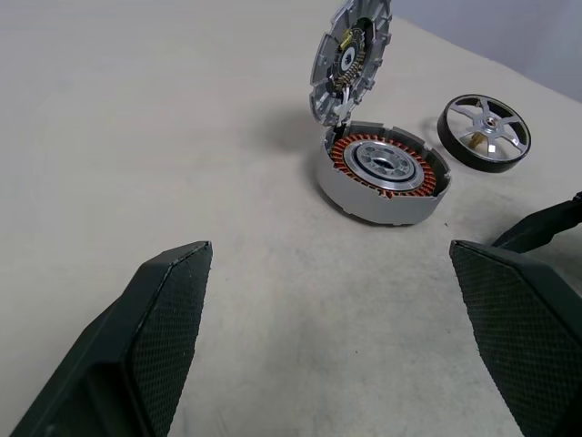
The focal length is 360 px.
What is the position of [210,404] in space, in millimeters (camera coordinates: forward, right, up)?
(111, -24, -55)

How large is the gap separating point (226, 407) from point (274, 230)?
8.5 cm

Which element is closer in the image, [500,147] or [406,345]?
[406,345]

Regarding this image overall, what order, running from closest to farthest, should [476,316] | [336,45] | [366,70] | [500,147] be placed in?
1. [476,316]
2. [336,45]
3. [366,70]
4. [500,147]

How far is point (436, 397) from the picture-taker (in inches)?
5.15

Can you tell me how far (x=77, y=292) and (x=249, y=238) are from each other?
72 mm

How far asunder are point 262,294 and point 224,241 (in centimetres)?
3.2

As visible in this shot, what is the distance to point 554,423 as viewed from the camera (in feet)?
0.204

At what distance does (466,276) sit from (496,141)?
24.0 cm

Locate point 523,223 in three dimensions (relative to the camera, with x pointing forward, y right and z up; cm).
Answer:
(20.1, 13.0, 0.1)

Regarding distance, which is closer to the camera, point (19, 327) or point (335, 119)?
point (19, 327)

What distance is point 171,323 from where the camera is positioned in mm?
74

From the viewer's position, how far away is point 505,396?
79mm

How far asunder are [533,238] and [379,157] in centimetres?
9.3

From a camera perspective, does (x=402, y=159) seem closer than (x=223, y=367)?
No

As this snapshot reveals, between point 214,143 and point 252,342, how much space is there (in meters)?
0.129

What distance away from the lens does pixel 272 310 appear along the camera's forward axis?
14.5 cm

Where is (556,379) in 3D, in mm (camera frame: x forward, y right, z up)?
(62, 46, -26)

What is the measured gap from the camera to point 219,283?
149mm

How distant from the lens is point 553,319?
6.3 centimetres

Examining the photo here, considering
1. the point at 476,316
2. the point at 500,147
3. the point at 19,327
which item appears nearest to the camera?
the point at 476,316

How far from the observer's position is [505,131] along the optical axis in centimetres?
28.0

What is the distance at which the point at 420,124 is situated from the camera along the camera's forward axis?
0.995 feet
